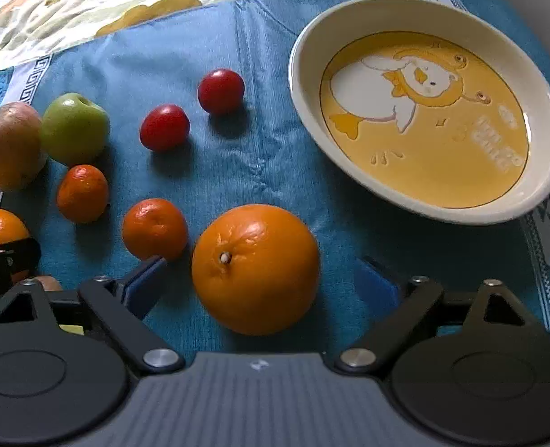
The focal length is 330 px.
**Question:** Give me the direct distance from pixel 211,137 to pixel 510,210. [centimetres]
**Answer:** 19.3

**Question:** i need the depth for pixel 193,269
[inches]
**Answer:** 5.9

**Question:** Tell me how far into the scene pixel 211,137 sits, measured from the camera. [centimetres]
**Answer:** 22.1

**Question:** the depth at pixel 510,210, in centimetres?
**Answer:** 14.5

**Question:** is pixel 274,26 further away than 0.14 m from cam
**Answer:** Yes.

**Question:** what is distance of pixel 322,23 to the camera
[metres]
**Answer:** 0.211

